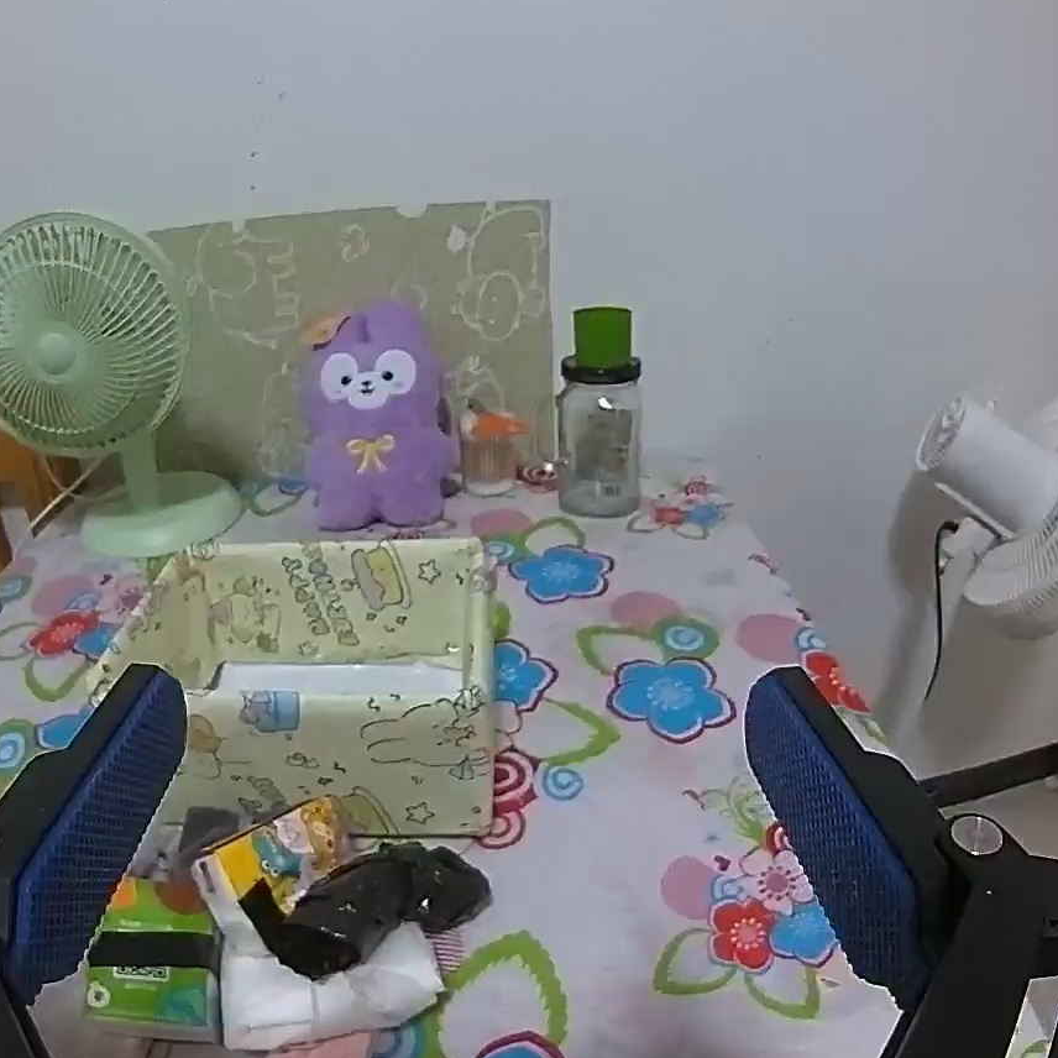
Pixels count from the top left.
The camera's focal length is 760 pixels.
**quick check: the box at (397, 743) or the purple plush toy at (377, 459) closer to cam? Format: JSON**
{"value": "box"}

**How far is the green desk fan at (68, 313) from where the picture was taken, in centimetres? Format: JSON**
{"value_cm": 54.1}

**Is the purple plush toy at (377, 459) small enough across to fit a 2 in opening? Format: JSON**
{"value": false}

